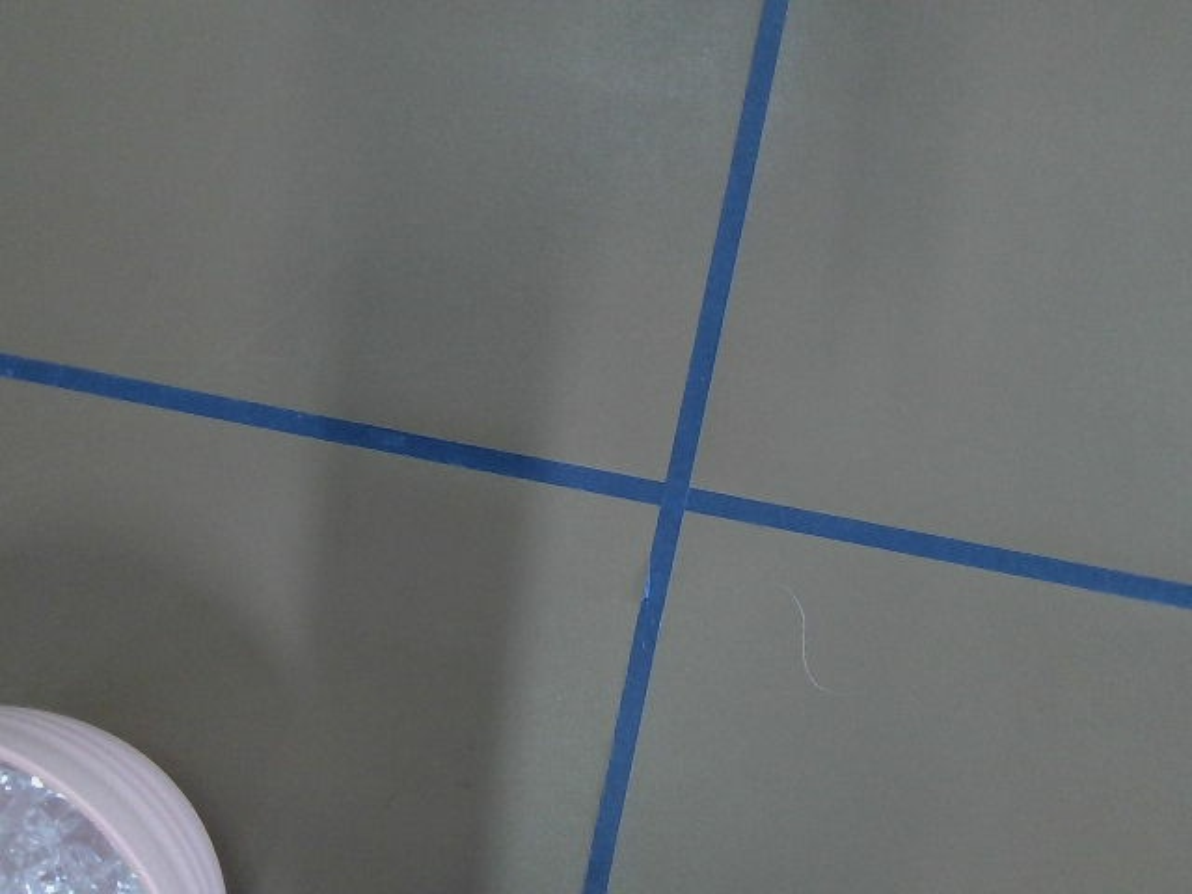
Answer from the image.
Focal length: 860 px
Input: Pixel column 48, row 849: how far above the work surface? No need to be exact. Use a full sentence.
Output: Measured up from the work surface, pixel column 48, row 849 is at 5 cm.
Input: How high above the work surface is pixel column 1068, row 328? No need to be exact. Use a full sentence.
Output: Measured up from the work surface, pixel column 1068, row 328 is at 0 cm.
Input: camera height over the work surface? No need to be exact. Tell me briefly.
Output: The lens's height over the work surface is 36 cm.
